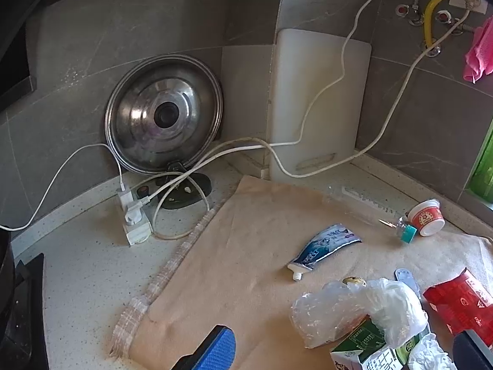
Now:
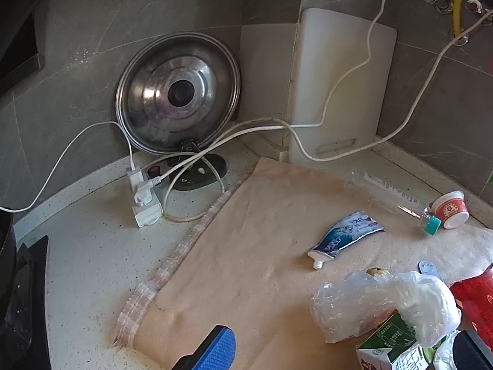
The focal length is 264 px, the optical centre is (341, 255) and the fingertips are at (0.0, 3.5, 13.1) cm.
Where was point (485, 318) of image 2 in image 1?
[459, 320]
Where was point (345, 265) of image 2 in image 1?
[324, 276]
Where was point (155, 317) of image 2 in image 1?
[148, 329]
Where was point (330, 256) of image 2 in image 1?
[308, 268]
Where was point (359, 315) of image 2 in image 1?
[335, 322]
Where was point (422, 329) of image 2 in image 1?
[390, 332]
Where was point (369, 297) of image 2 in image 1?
[342, 304]
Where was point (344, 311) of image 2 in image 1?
[320, 318]
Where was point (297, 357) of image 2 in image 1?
[280, 363]
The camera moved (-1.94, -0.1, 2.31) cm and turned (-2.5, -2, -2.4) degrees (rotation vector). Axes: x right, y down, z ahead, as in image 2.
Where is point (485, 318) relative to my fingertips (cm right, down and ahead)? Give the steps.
Same point in image 1: (459, 320)
Lens distortion: too large to triangulate
Depth by eye ≈ 30.4 cm
Right of the camera ≈ 18.9 cm
Down from the camera ≈ 8.3 cm
From the fingertips = (right, down, depth) - fingertips = (18.9, 8.3, 30.4) - (0.0, 3.5, 13.1) = (18.9, 4.8, 17.3) cm
Between the fingers? no
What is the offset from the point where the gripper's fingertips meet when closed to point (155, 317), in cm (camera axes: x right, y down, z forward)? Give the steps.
Same point in image 1: (148, 329)
Lens distortion: too large to triangulate
Depth by eye ≈ 25.1 cm
Right of the camera ≈ -22.2 cm
Down from the camera ≈ 7.4 cm
From the fingertips = (right, down, depth) - fingertips = (-22.2, 7.4, 25.1) - (0.0, 3.5, 13.1) = (-22.2, 3.9, 12.0) cm
Between the fingers? no
